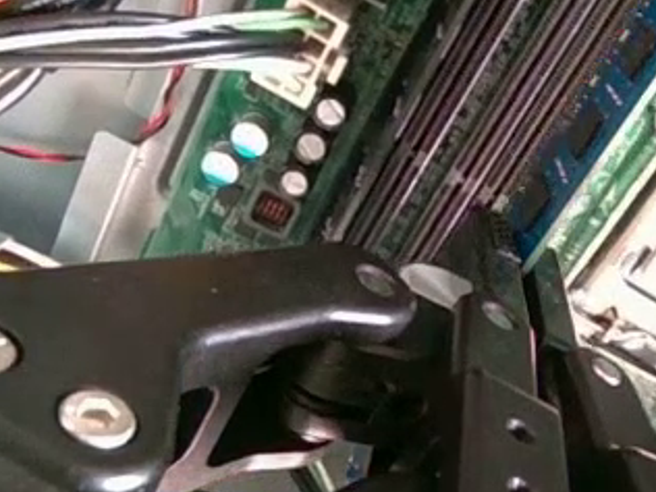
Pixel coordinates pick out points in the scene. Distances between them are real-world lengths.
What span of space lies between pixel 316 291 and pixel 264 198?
0.272 ft

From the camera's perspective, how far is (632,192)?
0.181 m

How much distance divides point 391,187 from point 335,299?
0.078 meters

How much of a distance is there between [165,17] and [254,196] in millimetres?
59

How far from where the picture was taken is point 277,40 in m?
0.149

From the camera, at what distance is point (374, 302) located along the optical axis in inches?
4.53

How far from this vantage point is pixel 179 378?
86 millimetres

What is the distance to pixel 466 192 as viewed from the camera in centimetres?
18.3

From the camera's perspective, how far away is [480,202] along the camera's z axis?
18.3 centimetres

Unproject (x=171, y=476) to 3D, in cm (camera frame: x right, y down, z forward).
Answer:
(-1.8, 2.7, 9.6)

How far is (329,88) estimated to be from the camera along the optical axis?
0.174 m

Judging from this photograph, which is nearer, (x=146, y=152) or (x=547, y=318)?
(x=547, y=318)

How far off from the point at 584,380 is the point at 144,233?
5.00 inches

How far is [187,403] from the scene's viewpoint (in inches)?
3.93

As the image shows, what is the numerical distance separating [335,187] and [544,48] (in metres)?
0.053

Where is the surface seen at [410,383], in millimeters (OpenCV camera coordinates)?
(11, 19, 113)

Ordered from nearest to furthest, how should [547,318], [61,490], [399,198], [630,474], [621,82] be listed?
[61,490], [630,474], [547,318], [621,82], [399,198]

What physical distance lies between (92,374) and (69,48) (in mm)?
70

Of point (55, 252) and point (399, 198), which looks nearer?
point (399, 198)

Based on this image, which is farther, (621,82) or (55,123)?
(55,123)

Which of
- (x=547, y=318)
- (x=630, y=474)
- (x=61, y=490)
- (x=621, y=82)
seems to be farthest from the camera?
(x=621, y=82)

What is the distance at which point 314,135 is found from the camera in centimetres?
17.7

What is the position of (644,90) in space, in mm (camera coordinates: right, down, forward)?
(58, -29, 147)
